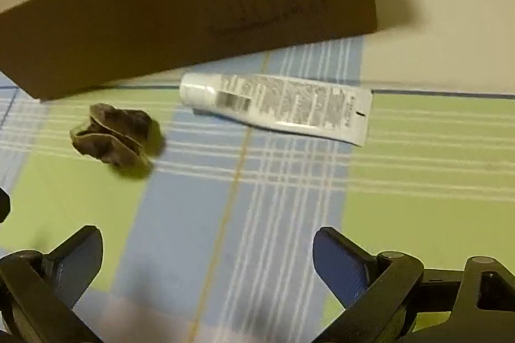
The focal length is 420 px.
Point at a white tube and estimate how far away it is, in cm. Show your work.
Location: (301, 107)
Edge pixels: (180, 84), (367, 117)
Size in the image = √((367 - 180)² + (117 - 84)²) = 190 px
Real size ≈ 13.8 cm
Distance = focal length × real size / size in the image = 420 × 13.8 / 190 = 30.5 cm
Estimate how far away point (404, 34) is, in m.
0.284
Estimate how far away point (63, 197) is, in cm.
33.5
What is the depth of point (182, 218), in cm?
28.3
